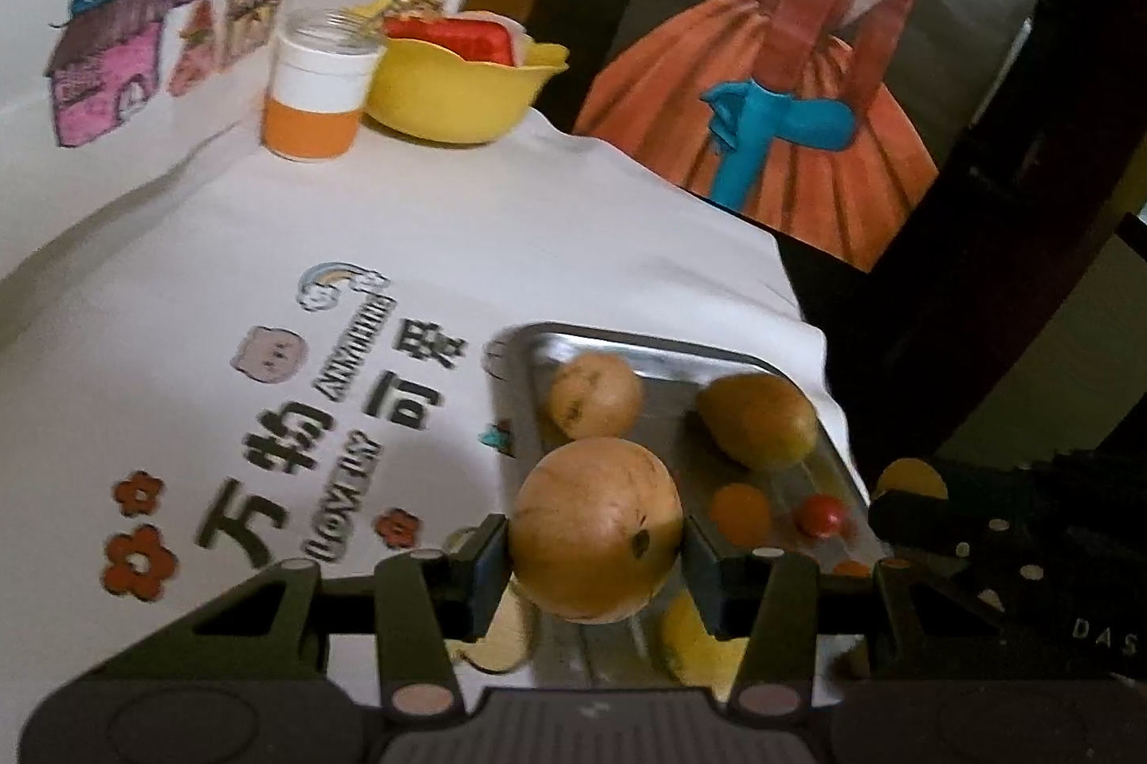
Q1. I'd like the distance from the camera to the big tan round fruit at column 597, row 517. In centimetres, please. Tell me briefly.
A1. 13.3 cm.

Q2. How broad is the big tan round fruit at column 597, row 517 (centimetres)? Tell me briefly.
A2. Roughly 4.3 cm.

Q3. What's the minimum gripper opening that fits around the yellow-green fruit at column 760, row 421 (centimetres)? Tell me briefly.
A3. Something like 5.4 cm.

